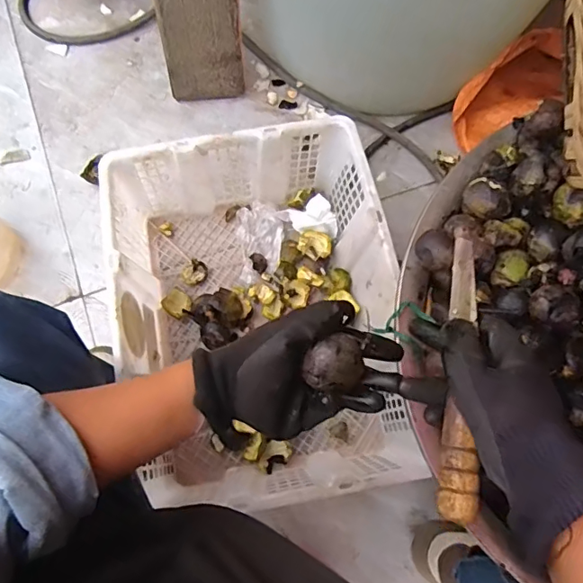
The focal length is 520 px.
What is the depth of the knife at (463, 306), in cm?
37.5
